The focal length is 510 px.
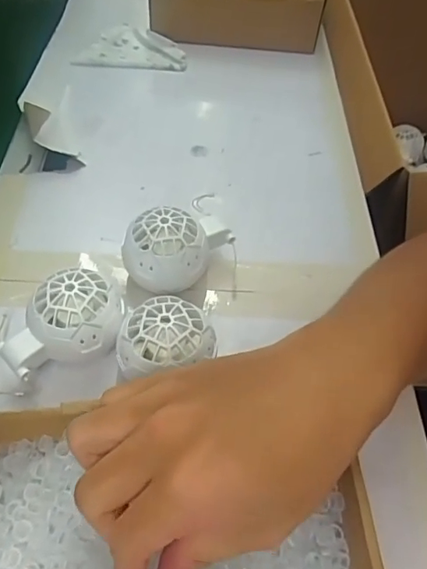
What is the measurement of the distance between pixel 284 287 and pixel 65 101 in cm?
29.7

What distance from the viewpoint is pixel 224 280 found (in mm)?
396

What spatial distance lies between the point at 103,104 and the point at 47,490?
38.5 cm

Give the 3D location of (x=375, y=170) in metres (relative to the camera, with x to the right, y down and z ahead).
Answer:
(0.151, -0.108, 0.481)

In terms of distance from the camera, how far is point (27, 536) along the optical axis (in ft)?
0.817

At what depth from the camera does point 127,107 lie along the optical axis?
1.695 feet

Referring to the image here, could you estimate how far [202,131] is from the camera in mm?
503

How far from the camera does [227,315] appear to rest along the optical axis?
38.1 cm

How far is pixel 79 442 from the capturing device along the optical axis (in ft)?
0.760

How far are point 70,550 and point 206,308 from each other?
184 millimetres

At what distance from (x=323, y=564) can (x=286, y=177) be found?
0.328 meters

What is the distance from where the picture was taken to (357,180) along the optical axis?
48.1cm

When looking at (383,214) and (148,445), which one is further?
(383,214)

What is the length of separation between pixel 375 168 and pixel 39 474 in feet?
1.261

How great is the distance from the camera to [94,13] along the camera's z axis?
0.625m

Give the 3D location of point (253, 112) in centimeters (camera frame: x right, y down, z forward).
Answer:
(4.2, -18.0, 52.6)

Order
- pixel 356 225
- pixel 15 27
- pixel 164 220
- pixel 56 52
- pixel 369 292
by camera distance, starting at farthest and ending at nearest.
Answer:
pixel 15 27 > pixel 56 52 > pixel 356 225 > pixel 164 220 > pixel 369 292

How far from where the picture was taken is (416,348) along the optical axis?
25.9 centimetres

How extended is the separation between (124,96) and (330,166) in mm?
227

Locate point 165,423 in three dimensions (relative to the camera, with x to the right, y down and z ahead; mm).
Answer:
(-20, 57, 211)

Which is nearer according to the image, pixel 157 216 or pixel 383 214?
pixel 157 216

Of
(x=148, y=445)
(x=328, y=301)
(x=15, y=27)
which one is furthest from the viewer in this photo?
(x=15, y=27)

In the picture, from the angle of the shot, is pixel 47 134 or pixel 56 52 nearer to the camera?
pixel 47 134
